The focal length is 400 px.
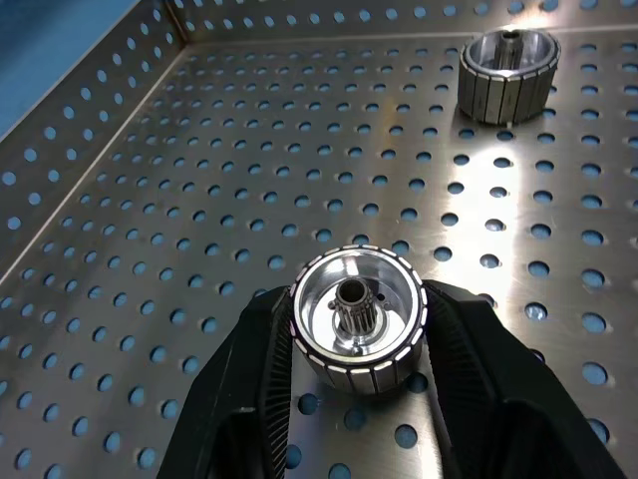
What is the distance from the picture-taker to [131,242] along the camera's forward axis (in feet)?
0.614

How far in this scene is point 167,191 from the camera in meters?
0.203

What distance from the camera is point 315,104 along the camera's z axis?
8.62 inches

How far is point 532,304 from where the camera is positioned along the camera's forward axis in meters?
0.126

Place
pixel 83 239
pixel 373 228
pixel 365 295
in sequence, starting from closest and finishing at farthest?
pixel 365 295, pixel 373 228, pixel 83 239

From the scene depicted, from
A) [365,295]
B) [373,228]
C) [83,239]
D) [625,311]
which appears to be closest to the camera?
[365,295]

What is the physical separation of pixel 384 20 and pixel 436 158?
11.4 cm

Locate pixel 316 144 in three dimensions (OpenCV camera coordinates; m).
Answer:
(-0.001, -0.049, 0.197)

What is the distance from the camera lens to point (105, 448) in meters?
0.132

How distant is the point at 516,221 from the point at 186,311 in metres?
0.131

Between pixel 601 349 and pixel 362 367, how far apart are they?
73mm

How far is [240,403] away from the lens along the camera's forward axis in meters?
0.064

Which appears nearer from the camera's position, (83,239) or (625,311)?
(625,311)

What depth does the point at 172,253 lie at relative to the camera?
176 millimetres

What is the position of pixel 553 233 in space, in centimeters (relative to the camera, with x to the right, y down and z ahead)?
(8.4, -0.4, 13.8)

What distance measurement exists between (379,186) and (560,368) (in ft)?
0.312

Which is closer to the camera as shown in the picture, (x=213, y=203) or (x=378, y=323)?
(x=378, y=323)

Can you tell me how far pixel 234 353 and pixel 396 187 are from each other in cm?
11.4

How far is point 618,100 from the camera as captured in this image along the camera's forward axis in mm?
169

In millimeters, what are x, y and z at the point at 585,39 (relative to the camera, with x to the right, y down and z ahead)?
(135, -103, 195)

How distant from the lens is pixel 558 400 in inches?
2.45

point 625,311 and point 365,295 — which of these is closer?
point 365,295

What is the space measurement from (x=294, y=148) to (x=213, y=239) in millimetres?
64
